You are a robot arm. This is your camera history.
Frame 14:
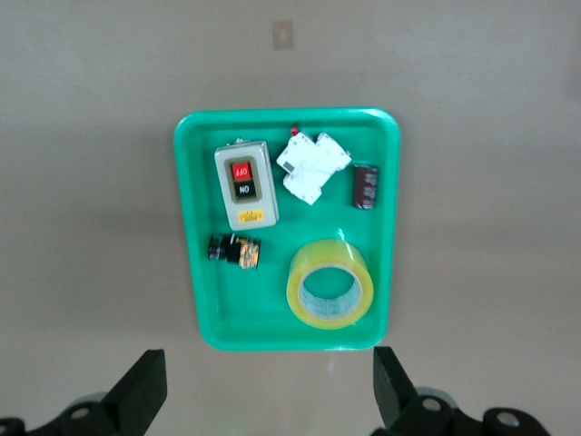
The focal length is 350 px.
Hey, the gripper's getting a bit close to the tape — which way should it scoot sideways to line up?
right
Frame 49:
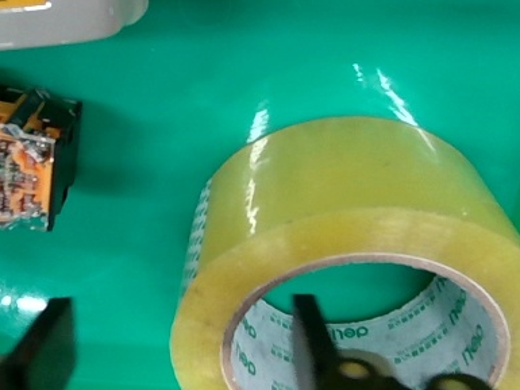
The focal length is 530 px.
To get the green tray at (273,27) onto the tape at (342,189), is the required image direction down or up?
down
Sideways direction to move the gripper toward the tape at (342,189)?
right
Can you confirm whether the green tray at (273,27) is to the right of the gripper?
yes
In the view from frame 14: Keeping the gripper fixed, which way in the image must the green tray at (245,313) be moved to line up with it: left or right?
right
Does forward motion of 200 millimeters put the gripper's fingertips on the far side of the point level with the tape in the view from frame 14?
no
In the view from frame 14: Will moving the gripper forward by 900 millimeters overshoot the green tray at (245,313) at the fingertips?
yes
